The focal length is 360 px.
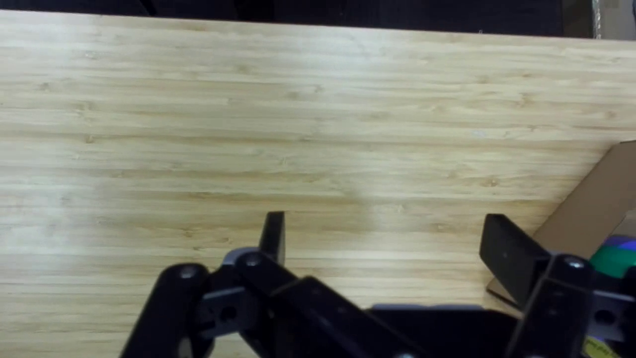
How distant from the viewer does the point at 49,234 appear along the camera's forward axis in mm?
294

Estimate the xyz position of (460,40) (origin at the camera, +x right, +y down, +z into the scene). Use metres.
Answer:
(0.124, -0.122, 0.317)

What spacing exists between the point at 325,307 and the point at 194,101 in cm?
25.7

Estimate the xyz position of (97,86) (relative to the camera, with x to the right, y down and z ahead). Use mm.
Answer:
(-180, -77, 297)

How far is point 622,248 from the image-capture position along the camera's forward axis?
302 mm

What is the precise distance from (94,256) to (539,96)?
1.317 ft

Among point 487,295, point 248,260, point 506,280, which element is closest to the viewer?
point 248,260

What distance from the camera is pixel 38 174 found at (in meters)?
0.294

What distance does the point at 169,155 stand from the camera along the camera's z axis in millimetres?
300

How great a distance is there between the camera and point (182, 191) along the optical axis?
0.988 feet

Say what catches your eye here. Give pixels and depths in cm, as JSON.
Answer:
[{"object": "cardboard box", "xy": [591, 208], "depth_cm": 29.2}, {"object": "green box", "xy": [614, 261], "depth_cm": 29.1}]

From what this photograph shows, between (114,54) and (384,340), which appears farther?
(114,54)

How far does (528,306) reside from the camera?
90mm

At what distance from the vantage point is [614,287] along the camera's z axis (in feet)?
0.366

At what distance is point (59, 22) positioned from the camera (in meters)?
0.295

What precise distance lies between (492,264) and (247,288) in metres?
0.103

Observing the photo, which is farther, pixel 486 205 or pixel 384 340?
pixel 486 205

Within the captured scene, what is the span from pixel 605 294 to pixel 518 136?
23.9cm
